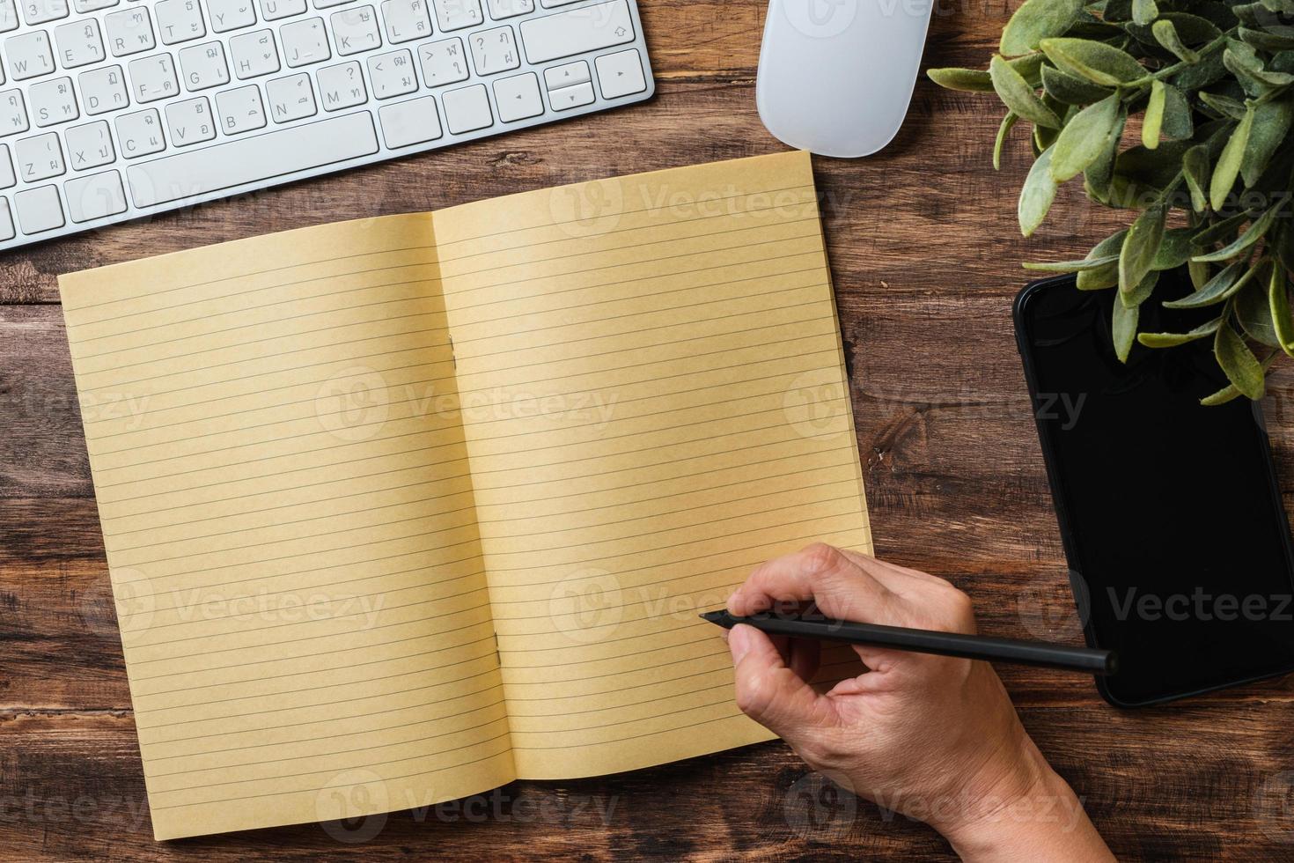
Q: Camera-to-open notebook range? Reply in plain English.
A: The open notebook has a depth from the camera of 17.0 inches.
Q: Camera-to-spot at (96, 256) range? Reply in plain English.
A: The spot at (96, 256) has a depth from the camera of 17.5 inches.
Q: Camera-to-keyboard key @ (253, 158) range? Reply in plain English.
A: The keyboard key @ (253, 158) has a depth from the camera of 16.9 inches.
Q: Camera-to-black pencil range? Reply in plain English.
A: The black pencil has a depth from the camera of 14.0 inches.
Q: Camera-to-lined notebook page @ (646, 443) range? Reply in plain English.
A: The lined notebook page @ (646, 443) has a depth from the camera of 17.0 inches.
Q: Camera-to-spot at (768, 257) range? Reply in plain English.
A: The spot at (768, 257) has a depth from the camera of 17.3 inches.
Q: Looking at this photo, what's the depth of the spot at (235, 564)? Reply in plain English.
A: Judging by eye, the spot at (235, 564) is 17.2 inches from the camera.
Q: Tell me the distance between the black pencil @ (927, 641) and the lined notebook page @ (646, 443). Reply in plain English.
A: The actual distance between the black pencil @ (927, 641) and the lined notebook page @ (646, 443) is close to 5.2 inches.
